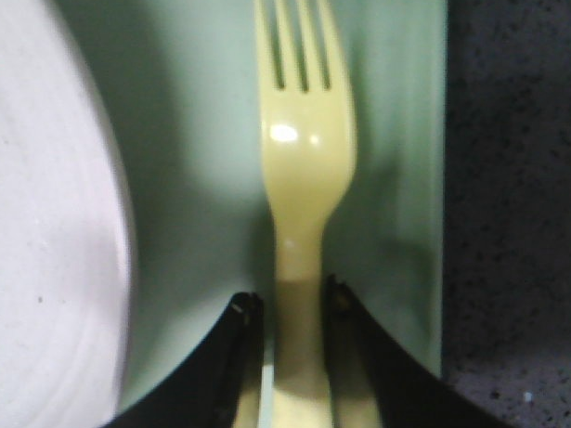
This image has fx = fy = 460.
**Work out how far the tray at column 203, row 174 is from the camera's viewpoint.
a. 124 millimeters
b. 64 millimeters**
a

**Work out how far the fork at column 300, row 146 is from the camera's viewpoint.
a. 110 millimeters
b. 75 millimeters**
a

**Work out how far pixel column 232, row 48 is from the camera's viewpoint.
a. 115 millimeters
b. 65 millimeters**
a

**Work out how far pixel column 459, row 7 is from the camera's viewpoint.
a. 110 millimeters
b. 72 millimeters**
a

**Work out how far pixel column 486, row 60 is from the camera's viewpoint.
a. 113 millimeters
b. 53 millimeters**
a

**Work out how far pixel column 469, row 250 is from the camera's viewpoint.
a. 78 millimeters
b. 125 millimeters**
b

